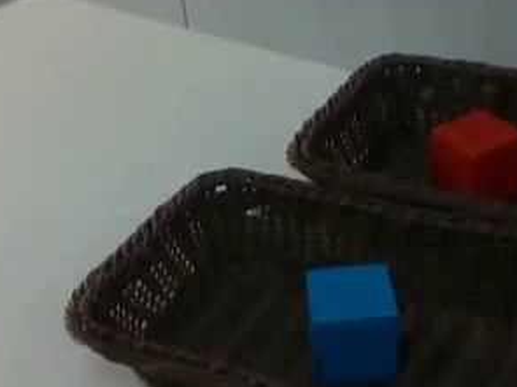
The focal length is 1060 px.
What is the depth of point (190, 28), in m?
1.085
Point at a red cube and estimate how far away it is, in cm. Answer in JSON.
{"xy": [477, 151], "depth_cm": 72.3}
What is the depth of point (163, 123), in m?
0.928
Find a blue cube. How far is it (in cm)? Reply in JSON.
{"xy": [353, 305], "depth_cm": 60.5}
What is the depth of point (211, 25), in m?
1.064
